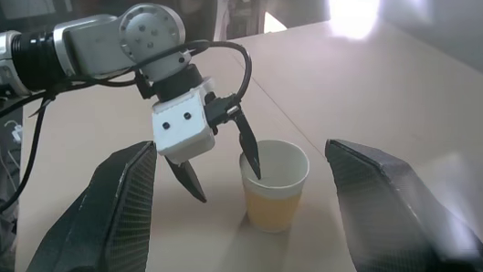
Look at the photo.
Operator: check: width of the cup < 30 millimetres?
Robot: no
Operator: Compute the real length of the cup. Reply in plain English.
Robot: Taking its longest dimension, the cup measures about 99 millimetres.
